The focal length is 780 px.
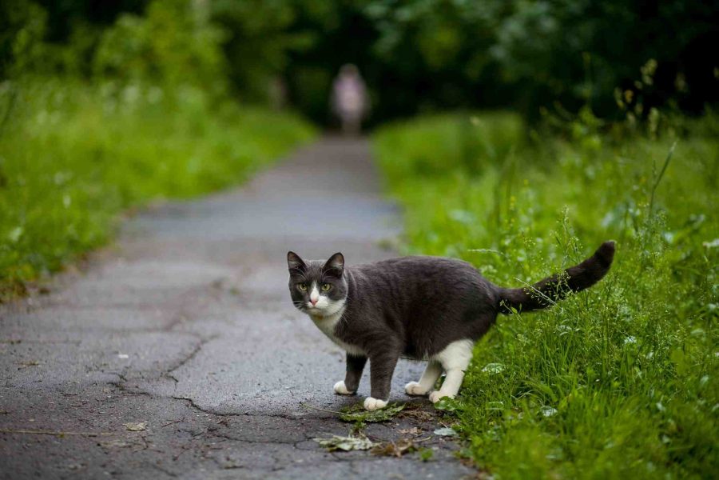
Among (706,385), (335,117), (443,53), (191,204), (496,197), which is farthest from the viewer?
(335,117)

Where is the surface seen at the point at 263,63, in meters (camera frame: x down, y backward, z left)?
(-5.43, -24.16, 2.97)

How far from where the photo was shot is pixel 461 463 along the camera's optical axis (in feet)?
10.7

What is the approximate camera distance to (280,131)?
909 inches

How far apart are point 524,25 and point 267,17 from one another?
496 inches

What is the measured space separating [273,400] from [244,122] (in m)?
17.9

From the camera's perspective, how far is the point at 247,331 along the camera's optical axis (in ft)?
17.8

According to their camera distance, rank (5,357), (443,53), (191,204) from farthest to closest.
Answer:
(443,53)
(191,204)
(5,357)

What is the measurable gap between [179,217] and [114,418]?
6.40 metres

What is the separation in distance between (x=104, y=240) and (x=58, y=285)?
1.60m

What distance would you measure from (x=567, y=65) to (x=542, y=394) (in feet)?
26.8

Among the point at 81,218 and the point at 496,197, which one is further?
the point at 81,218

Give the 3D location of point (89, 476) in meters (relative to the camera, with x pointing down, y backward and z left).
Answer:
(0.94, -3.12, 1.08)

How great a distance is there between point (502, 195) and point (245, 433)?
4.44 metres

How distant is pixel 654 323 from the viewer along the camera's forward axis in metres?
3.84

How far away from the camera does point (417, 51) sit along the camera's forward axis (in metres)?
20.6

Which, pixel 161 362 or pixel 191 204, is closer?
pixel 161 362

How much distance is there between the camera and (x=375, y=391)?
3.91 m

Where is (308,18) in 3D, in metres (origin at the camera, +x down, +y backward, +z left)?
(-9.08, -32.19, 2.09)

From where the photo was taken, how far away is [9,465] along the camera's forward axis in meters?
3.17

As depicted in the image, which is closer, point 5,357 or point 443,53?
point 5,357

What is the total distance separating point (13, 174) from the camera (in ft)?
26.5

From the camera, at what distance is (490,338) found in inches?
176
